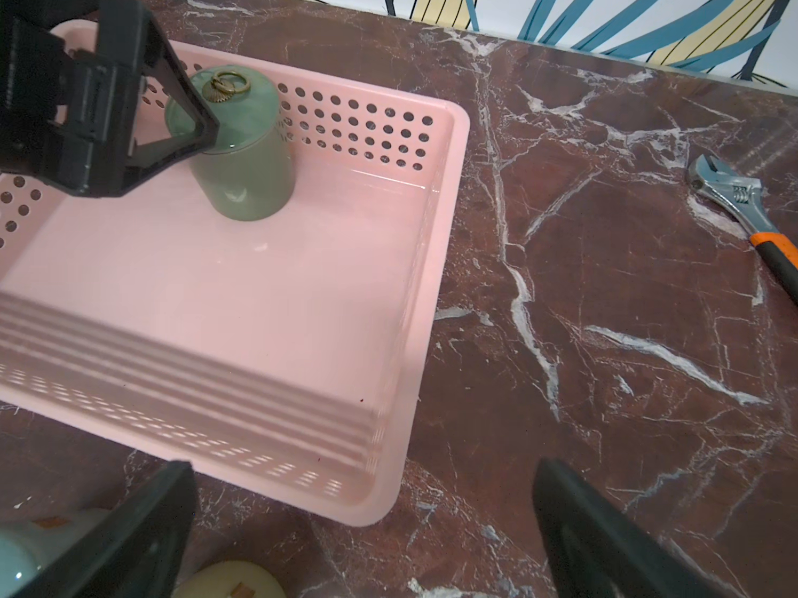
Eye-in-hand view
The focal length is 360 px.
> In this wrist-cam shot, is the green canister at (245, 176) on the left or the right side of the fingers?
Looks like left.
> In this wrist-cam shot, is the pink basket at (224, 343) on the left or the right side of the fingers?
Looks like left.
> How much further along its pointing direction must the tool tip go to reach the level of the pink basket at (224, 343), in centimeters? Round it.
Around 16 centimeters to go.
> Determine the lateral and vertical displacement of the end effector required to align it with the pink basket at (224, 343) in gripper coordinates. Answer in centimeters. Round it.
You'd move 11 centimeters left and 8 centimeters down.
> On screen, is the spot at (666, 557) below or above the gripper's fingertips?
In the photo, the spot at (666, 557) is below the gripper's fingertips.
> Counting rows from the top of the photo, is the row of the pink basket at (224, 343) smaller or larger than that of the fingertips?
The row number is smaller for the pink basket at (224, 343).
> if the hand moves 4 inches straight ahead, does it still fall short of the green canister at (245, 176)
Yes
